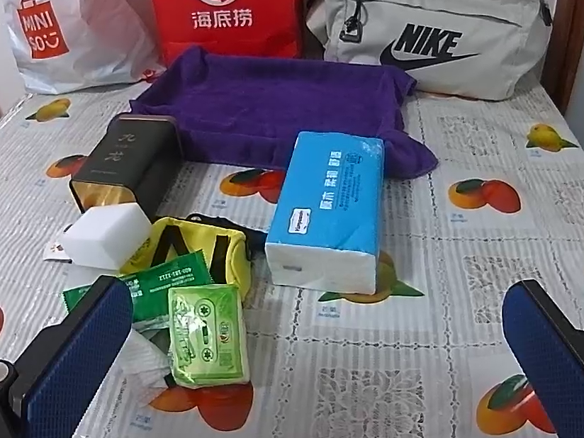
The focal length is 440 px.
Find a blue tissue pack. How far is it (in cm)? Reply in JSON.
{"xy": [331, 209], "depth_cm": 35.6}
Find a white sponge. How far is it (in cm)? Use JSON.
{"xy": [111, 234], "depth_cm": 29.9}
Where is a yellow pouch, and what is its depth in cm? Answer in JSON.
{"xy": [195, 242], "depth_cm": 36.2}
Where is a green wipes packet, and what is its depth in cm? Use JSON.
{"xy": [207, 337], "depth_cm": 28.1}
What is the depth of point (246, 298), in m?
0.35
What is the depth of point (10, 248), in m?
0.38
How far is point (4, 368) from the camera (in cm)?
6.2
